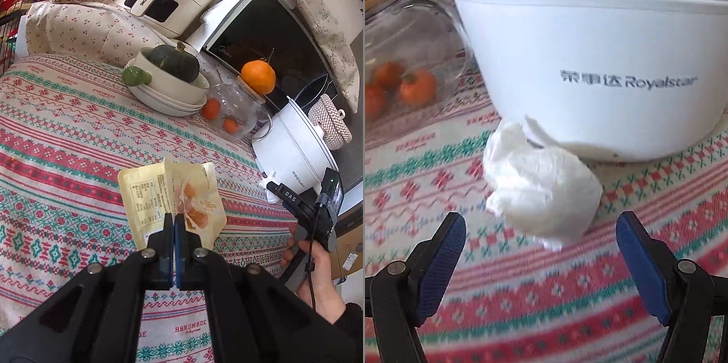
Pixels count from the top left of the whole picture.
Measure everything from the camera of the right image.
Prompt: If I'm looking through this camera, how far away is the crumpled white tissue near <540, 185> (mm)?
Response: Around 117 mm

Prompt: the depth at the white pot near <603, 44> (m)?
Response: Around 0.097 m

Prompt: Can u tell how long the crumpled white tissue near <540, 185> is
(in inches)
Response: Around 2.8 in

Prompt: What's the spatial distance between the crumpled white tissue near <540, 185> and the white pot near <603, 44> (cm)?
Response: Around 6.8 cm

